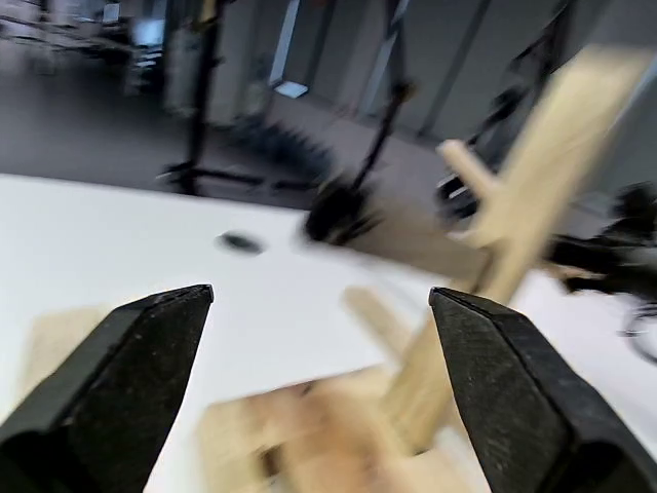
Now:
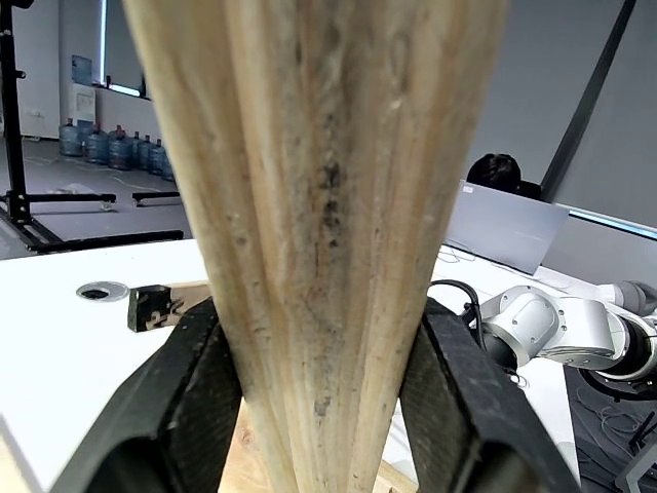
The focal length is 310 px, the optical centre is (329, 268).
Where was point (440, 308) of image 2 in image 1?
on the gripper
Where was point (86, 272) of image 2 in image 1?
[233, 223]
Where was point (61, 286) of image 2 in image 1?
[210, 228]
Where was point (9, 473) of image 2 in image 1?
hidden
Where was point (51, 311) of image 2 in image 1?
[196, 248]
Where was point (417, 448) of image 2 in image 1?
on the gripper
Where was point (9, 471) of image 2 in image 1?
hidden
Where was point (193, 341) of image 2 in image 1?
on the gripper
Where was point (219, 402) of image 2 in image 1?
on the gripper
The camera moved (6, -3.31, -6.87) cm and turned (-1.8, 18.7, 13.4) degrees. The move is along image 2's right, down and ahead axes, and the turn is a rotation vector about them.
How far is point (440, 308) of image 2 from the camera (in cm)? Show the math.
Same point in image 1: it moves with the camera, so can't triangulate
Depth ~ 7.5 cm
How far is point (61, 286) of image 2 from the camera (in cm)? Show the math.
Same point in image 1: (210, 228)
Lens distortion: small
Without the rotation = (210, 228) rotated by (1.8, -18.7, -13.4) degrees = (62, 257)
Disparity in y = 257 - 286 = -29 px
Pixels from centre = 257 - 268 = -11 px
Depth = (focal length * move down - pixels from centre * move ahead) / disparity = (310 * (-3.31) - (-11) * (-6.87)) / (-29) = (-1026.1 - 75.57) / (-29) = -1101.67 / (-29) = 38.0 cm
